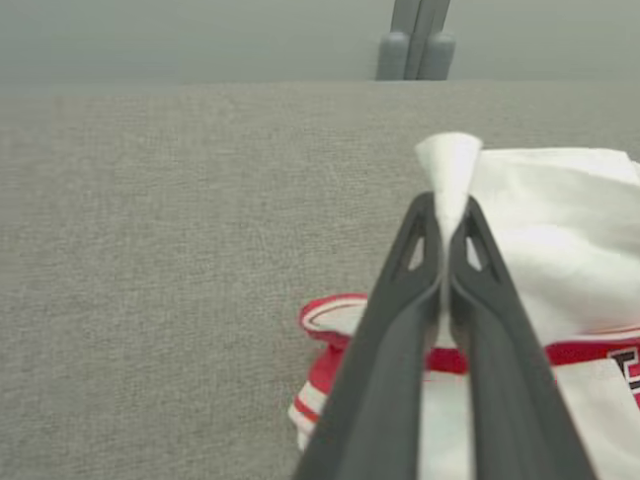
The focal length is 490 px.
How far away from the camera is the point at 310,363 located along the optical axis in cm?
22.4

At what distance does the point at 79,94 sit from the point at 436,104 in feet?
0.784

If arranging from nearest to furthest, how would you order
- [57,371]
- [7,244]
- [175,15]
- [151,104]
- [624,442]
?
[624,442]
[57,371]
[7,244]
[151,104]
[175,15]

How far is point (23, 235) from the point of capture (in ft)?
0.861

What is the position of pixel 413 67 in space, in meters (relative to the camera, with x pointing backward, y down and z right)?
(-0.671, -0.252, 0.133)

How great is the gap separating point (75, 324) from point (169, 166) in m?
0.098

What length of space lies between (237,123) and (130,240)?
10.3 centimetres

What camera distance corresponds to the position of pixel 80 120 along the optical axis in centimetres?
31.8

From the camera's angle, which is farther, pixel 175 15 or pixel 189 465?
pixel 175 15

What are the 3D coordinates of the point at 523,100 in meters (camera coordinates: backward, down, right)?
(-0.360, -0.114, 0.164)

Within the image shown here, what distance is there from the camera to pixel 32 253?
0.256 meters

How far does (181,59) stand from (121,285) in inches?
18.14

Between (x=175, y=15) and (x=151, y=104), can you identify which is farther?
(x=175, y=15)

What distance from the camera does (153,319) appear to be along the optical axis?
0.777 feet

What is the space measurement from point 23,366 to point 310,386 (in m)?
0.117

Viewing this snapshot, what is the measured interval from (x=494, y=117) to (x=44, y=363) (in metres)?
0.301

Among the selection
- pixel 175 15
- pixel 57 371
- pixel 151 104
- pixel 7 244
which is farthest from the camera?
pixel 175 15

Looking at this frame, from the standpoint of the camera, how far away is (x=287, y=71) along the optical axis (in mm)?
649

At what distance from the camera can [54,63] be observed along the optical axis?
0.616 metres

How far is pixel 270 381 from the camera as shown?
0.220 meters

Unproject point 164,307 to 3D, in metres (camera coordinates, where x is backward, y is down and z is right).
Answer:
(-0.240, 0.029, -0.068)

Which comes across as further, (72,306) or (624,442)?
(72,306)

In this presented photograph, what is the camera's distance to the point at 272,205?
0.274 metres
